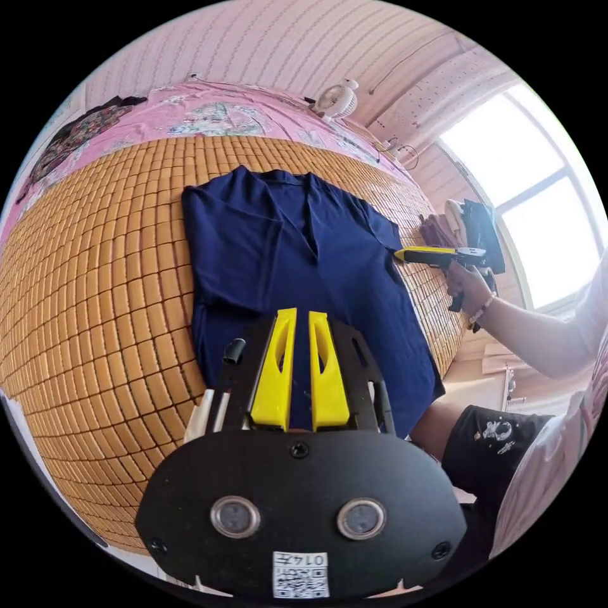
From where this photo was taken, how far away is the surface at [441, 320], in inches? approx. 17.4in
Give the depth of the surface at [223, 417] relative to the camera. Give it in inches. approx. 2.3in
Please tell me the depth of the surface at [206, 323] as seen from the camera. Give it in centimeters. approx. 18.3cm
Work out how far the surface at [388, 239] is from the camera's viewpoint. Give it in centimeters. approx. 41.2cm
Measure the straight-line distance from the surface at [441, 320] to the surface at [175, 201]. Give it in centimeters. approx. 67.9cm
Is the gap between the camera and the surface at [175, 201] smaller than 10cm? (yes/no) no
